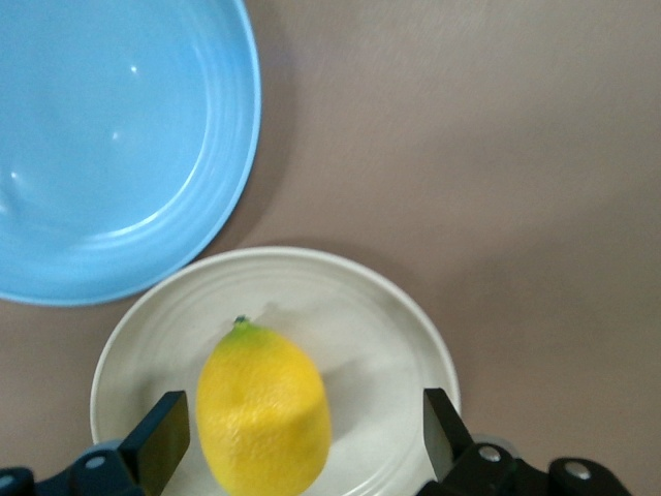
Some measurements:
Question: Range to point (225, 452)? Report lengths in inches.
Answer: 6.8 inches.

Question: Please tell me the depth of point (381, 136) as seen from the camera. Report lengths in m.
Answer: It's roughly 0.210 metres from the lens.

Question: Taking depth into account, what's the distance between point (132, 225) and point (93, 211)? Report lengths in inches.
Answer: Around 0.8 inches.

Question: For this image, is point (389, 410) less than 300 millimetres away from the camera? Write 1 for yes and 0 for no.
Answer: 1

